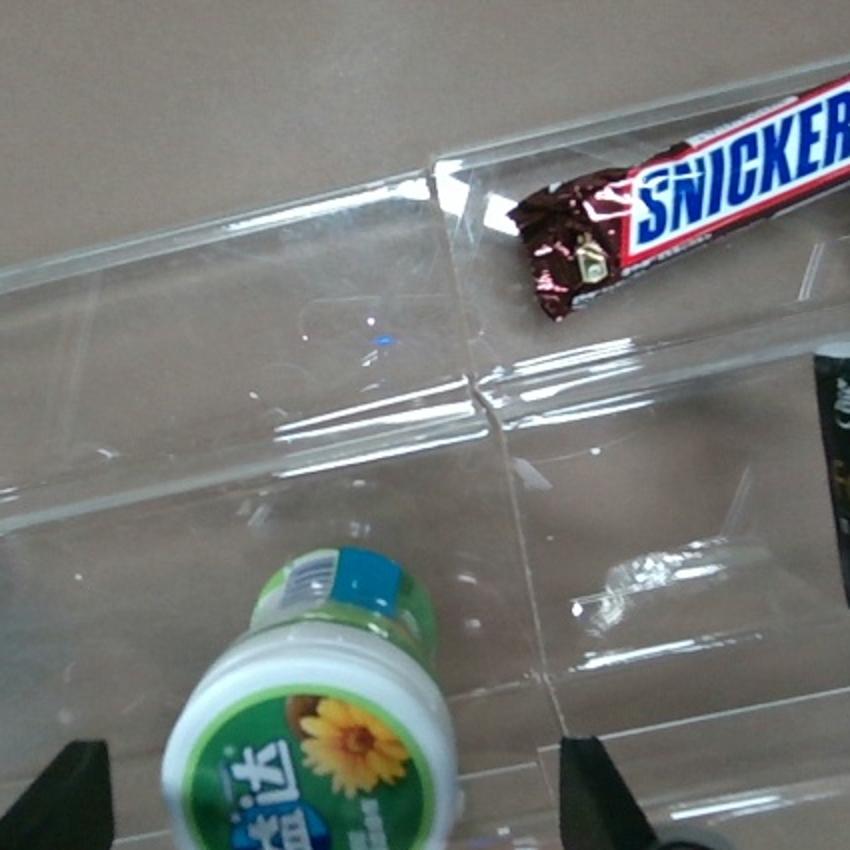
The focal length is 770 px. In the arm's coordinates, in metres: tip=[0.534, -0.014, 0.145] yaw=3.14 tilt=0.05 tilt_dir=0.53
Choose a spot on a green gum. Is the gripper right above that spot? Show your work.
Green gum: pixel (315, 737)
Going straight down, the gripper lands at: (342, 745)
Gap right in the picture ≈ -0.003 m
Gap up in the picture ≈ 0.012 m
Picture right, in the arm's axes = (cos(yaw), sin(yaw)) = (cos(3.14), sin(3.14)) = (-1.000, 0.002)
Picture up, in the arm's axes = (-sin(yaw), cos(yaw)) = (-0.002, -1.000)
Move = gap right · picture right + gap up · picture up = -0.003 · (-1.000, 0.002) + 0.012 · (-0.002, -1.000) = (0.003, -0.012) m
Goal = tip + move = (0.534, -0.014) + (0.003, -0.012) = (0.537, -0.026) m
Distance to move = √(0.003² + (-0.012)²) = 0.012 m
Lined up (within 0.02 m)? 0.012 < 0.02, so yes
